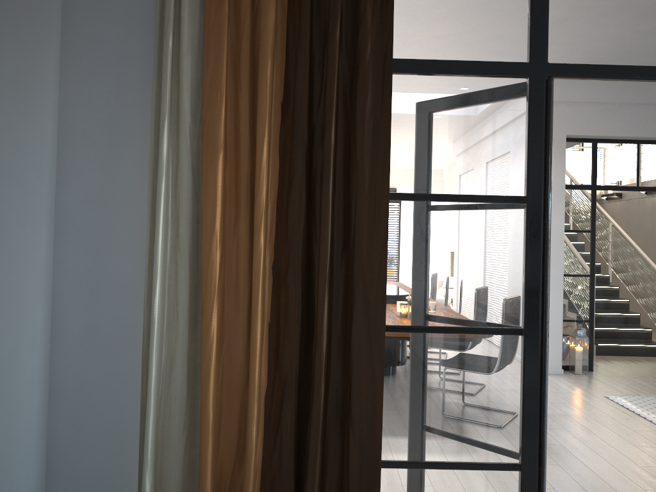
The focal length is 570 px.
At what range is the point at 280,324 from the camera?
1884 millimetres

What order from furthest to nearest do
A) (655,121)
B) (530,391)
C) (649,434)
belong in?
(655,121)
(649,434)
(530,391)

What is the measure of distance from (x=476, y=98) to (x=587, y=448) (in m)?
3.05

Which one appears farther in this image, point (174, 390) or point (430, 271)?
point (430, 271)

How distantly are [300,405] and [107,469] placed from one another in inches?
28.3

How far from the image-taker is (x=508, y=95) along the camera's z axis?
2.22 m

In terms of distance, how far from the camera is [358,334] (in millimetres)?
1811

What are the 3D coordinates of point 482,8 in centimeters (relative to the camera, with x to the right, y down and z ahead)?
(61, -87, 223)

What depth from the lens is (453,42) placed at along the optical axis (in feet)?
7.30

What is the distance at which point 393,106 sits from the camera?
7.27 ft

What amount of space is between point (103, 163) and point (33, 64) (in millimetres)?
376

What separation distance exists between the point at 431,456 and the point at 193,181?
4.50ft

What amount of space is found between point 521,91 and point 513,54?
0.50 feet

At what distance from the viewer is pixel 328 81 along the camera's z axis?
1.85 meters

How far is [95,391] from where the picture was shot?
6.46 ft

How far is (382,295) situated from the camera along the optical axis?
70.7 inches

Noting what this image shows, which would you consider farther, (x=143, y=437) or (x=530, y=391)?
(x=530, y=391)

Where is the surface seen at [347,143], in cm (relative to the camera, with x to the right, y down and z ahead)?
(6, -29, 189)

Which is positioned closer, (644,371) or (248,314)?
(248,314)

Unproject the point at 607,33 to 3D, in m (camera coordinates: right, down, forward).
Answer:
(1.10, -0.78, 2.23)

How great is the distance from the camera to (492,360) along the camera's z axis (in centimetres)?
221

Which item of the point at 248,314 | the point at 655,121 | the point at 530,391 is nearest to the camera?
the point at 248,314

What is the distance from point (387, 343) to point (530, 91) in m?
1.13
